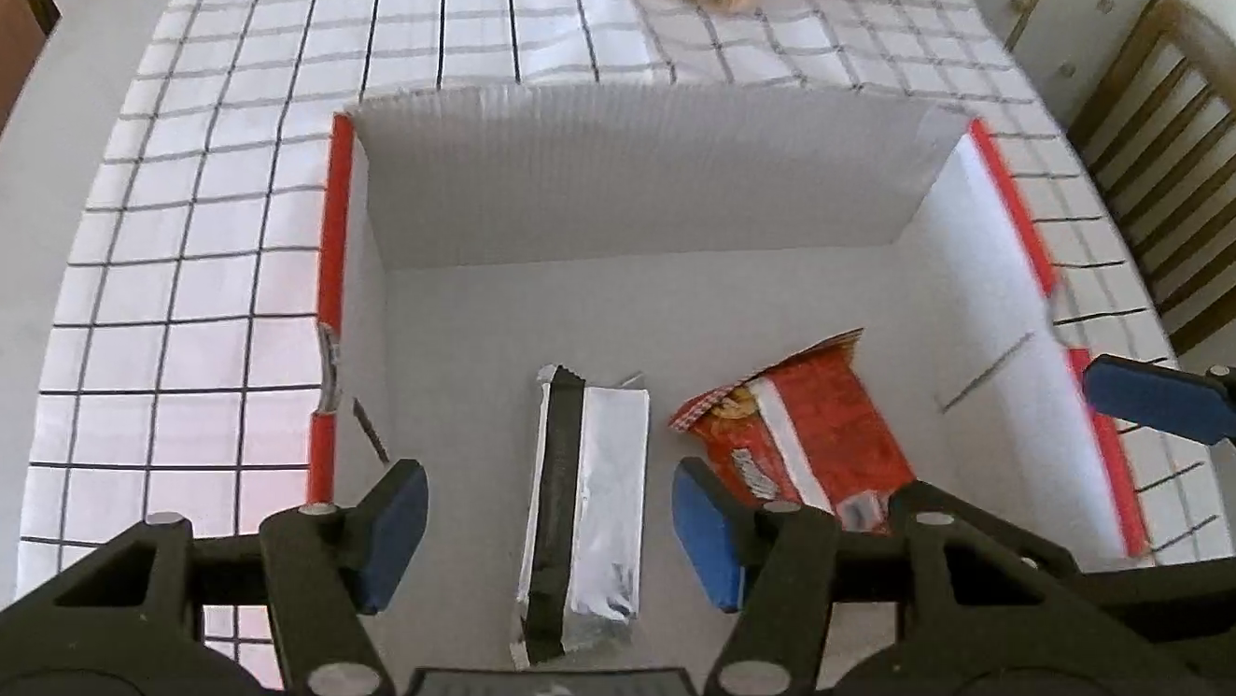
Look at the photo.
<question>To reach the open white cardboard box located at (634, 172) in this image, which way should the silver snack packet located at (587, 518) go vertically?</question>
<answer>Up.</answer>
<question>Would the silver snack packet located at (587, 518) be narrow enough to fit between fingers spread 90 mm apart?</question>
<answer>Yes.</answer>
